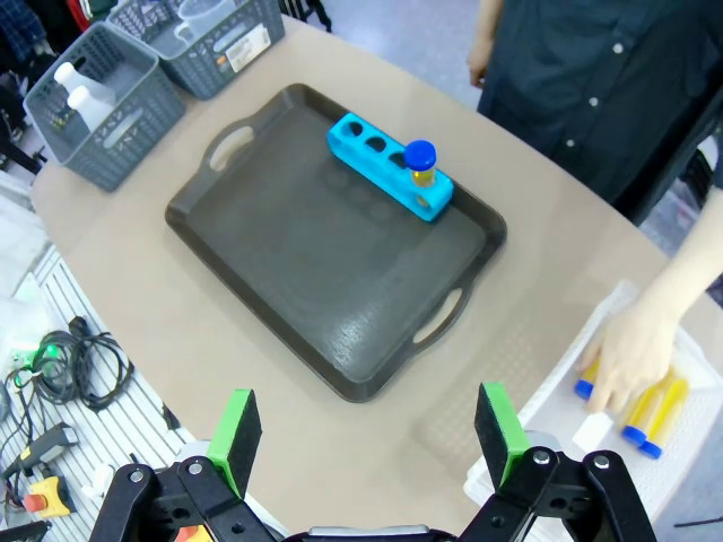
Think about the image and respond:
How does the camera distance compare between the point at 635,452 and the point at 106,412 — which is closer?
the point at 635,452

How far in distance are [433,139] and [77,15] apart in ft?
5.047

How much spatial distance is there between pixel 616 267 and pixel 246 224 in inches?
19.71

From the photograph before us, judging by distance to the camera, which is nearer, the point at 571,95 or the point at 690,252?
the point at 690,252

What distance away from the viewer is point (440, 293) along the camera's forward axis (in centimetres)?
48.5

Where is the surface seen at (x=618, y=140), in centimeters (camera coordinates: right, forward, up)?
(37.1, 48.9, 20.0)

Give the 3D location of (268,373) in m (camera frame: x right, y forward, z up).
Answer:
(-0.116, 0.489, -0.117)

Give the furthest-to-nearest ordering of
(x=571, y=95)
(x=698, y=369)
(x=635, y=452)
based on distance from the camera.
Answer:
1. (x=571, y=95)
2. (x=635, y=452)
3. (x=698, y=369)

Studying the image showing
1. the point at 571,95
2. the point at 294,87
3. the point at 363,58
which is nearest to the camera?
the point at 571,95

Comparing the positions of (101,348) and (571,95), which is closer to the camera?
(571,95)

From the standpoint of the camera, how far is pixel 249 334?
50.5 centimetres

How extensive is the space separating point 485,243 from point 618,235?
19.6 cm

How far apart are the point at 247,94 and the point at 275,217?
243 millimetres

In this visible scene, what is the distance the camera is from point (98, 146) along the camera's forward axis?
50.7 cm

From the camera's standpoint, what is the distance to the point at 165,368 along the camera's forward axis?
50.7 cm

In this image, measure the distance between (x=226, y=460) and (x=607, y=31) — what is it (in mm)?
559

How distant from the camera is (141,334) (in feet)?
1.718

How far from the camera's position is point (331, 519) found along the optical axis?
43.3 cm

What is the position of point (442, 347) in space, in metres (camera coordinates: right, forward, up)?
(0.094, 0.473, -0.081)

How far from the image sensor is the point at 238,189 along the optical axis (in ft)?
1.828

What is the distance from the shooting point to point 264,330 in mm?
504

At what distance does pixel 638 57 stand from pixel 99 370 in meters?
0.999

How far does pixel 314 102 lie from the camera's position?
56.8 cm
